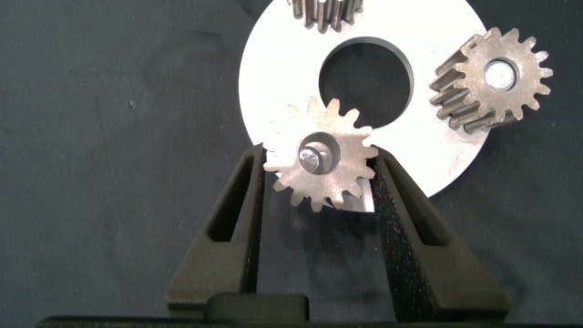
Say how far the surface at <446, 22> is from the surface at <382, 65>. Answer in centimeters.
Around 4.0 cm
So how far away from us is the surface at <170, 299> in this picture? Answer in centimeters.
Around 6.5 cm
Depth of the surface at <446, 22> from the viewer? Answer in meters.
Around 0.163 m
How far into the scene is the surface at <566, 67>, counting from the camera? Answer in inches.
Around 6.6 in
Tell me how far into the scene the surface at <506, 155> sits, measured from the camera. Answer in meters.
Around 0.167 m
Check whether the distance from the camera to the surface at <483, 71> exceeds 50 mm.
Yes
